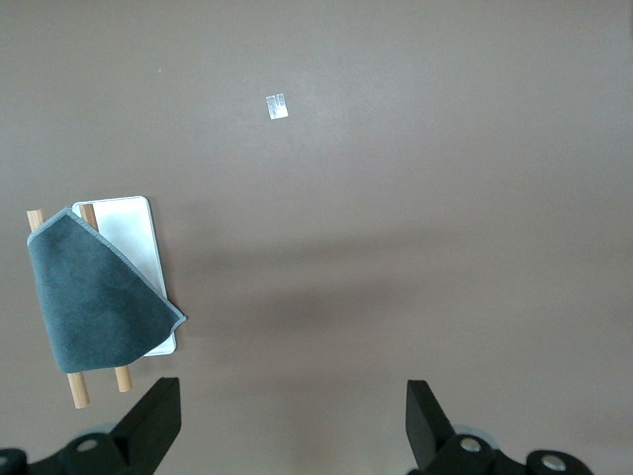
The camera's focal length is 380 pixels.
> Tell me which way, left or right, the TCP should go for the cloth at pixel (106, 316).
left
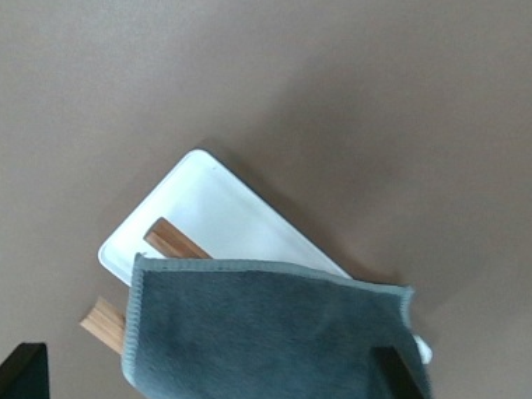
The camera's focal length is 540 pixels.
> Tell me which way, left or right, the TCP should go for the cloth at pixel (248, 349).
right
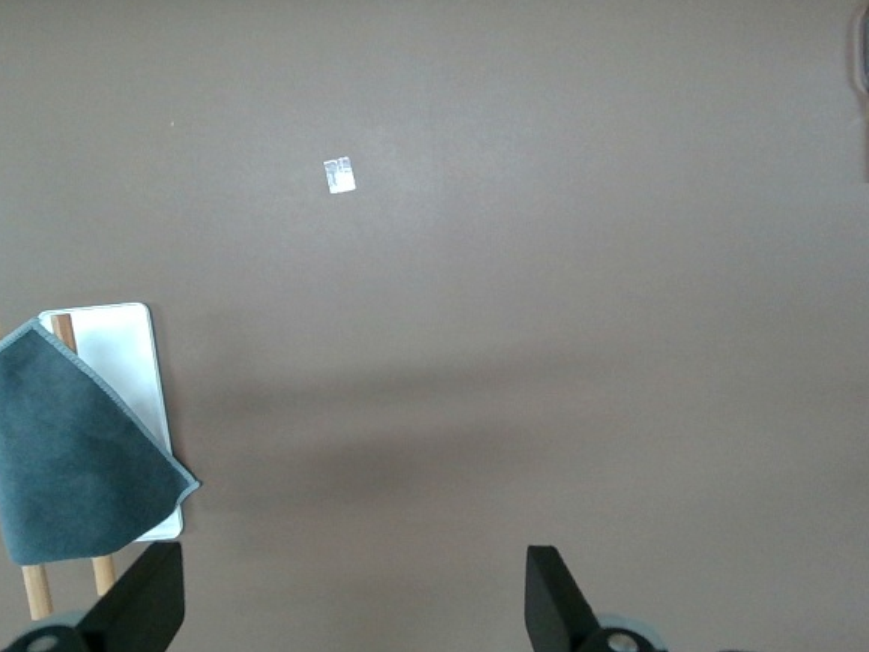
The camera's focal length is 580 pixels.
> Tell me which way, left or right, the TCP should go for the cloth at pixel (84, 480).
left
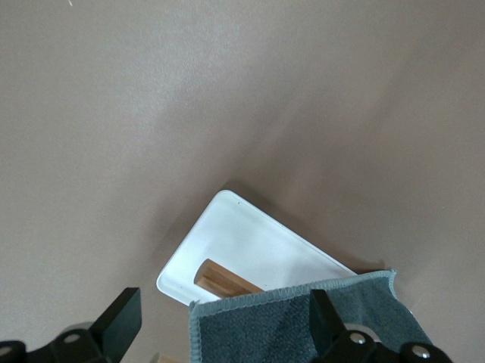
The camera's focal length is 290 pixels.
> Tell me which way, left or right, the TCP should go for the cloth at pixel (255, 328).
right
